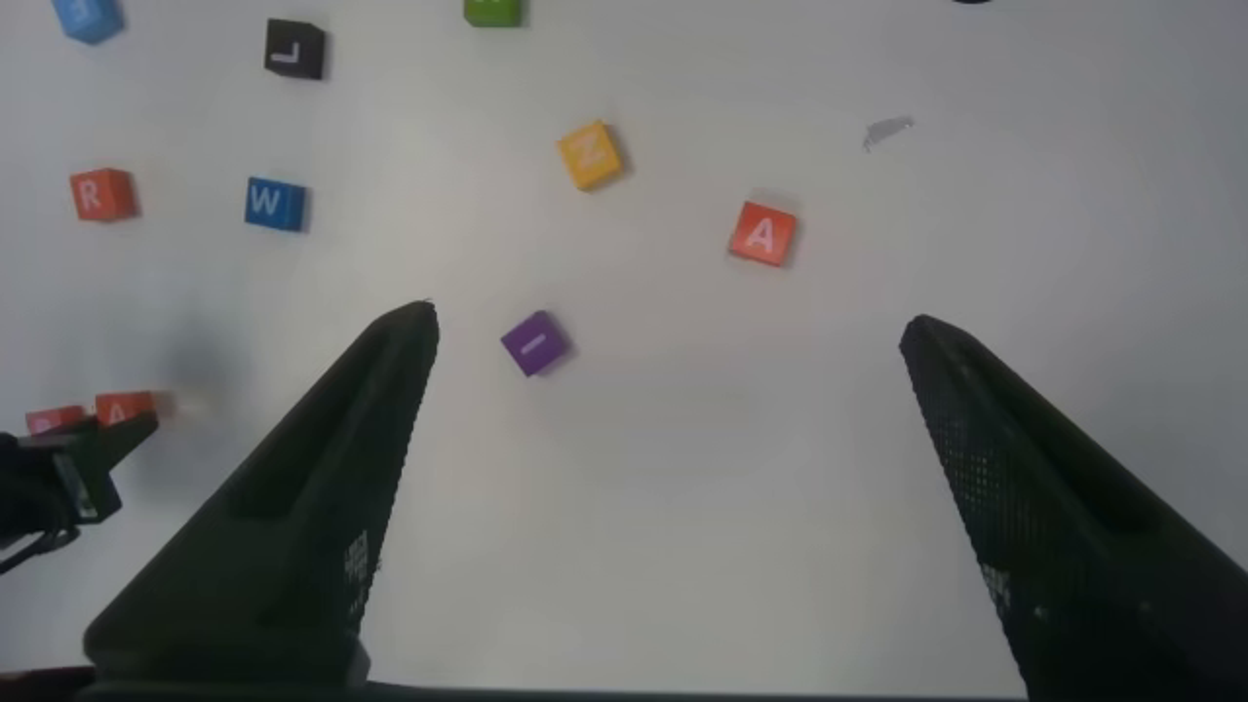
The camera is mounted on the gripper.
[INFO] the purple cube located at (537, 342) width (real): 3 cm
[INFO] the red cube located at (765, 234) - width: 3 cm
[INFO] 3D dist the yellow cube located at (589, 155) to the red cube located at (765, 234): 11 cm
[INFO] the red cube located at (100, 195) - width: 3 cm
